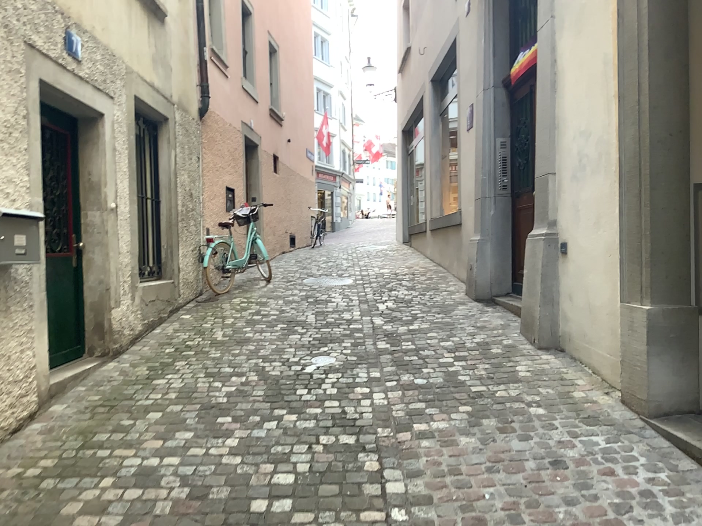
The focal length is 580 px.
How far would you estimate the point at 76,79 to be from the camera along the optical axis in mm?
3939

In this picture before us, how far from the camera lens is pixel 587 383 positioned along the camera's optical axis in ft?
12.0

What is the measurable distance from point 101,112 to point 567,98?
3.49 m

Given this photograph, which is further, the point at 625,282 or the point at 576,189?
the point at 576,189

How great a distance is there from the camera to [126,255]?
482 centimetres

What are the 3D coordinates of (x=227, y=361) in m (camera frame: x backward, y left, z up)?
(-4.42, 0.89, -0.75)

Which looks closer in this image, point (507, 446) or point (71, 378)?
point (507, 446)

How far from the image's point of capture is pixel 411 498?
2.45 metres

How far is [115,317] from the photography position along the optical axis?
4629mm

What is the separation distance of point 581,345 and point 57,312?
144 inches

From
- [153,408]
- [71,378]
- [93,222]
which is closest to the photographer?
[153,408]

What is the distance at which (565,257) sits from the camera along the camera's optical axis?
14.2 feet

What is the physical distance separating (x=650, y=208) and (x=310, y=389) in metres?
2.26

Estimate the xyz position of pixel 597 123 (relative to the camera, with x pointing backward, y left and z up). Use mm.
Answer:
(-3705, -1603, 889)

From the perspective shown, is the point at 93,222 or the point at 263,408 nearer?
the point at 263,408

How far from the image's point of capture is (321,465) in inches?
108

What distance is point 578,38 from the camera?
4059mm

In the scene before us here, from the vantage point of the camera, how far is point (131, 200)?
499 centimetres

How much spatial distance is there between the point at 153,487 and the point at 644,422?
96.5 inches

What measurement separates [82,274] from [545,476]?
11.8 feet

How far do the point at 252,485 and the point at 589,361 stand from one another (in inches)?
97.3

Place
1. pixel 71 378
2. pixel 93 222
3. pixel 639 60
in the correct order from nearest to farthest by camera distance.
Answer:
pixel 639 60 < pixel 71 378 < pixel 93 222

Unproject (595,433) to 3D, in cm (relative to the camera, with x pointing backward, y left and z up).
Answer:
(-295, -126, -86)
